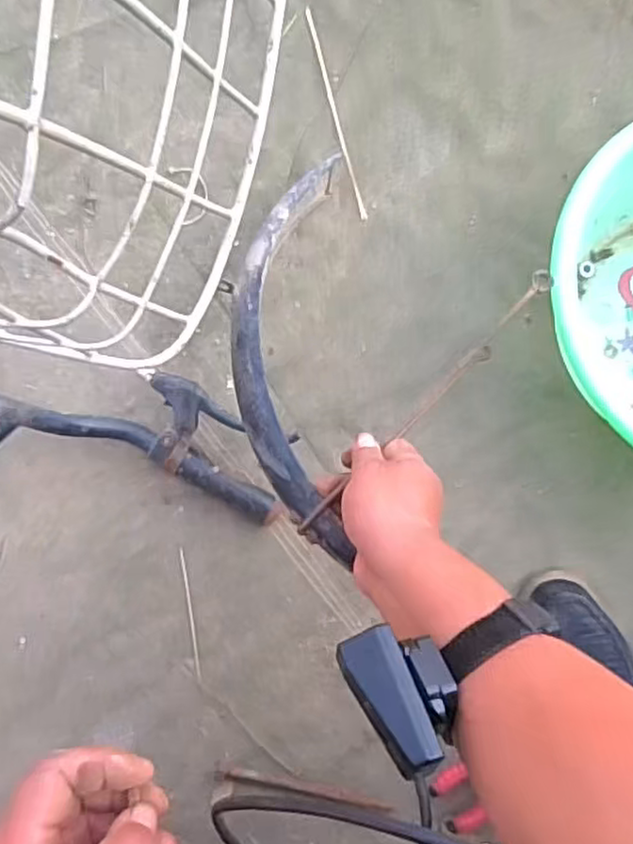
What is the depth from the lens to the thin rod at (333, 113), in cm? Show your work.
Opposite edges: (304, 6), (365, 220)
Physical size across the view ~ 23.2 cm
Size in pixels = sqrt((365 - 304)**2 + (220 - 6)**2) = 223 px
Focal length ~ 690 px
Depth = focal length * physical size / size in pixels = 690 * 23.2 / 223 = 71.8 cm
